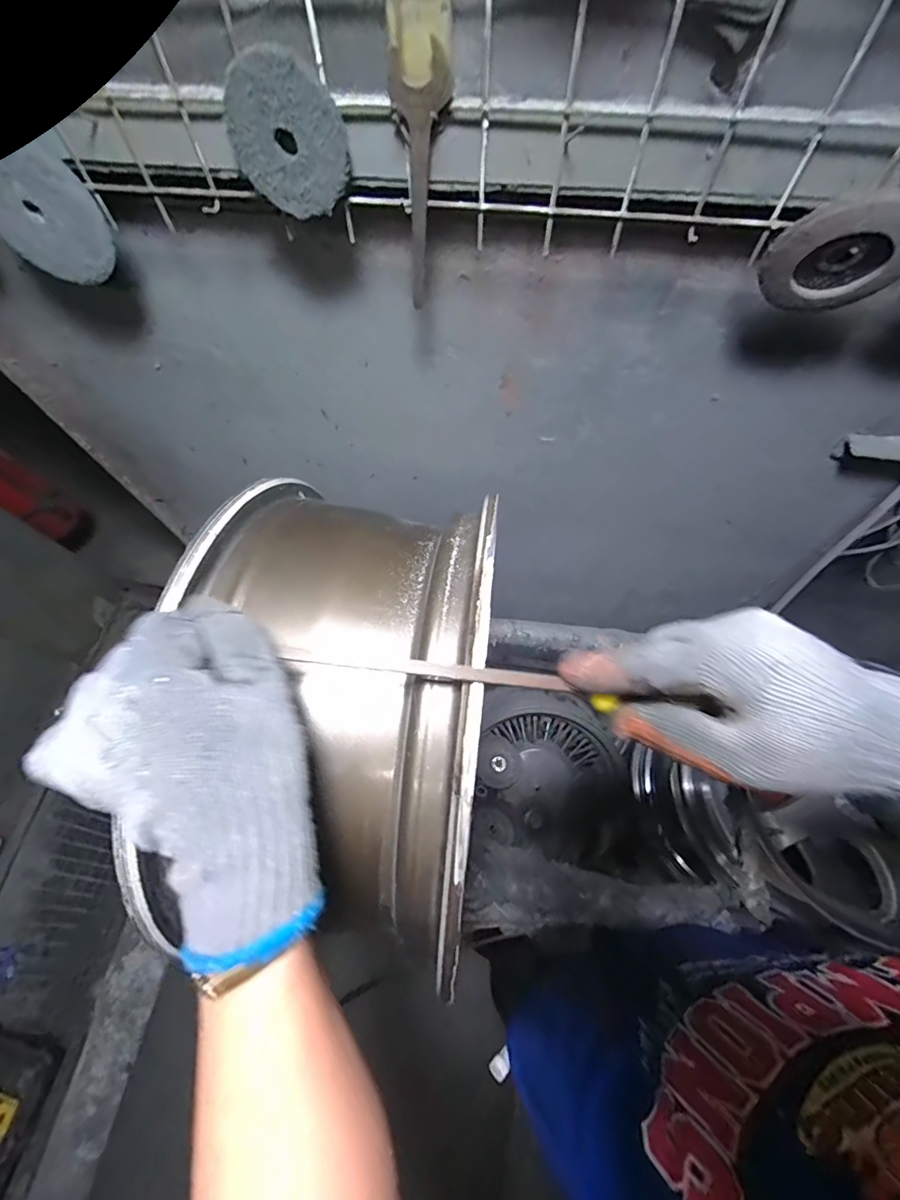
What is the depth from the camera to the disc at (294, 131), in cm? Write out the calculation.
Opposite edges: (258, 43), (313, 218)
Actual size across the view ≈ 13.5 cm
Size in the image = √((313 - 258)² + (218 - 43)²) = 183 px
Focal length ≈ 450 px
Depth = focal length · actual size / size in the image = 450 · 13.5 / 183 = 33.2 cm
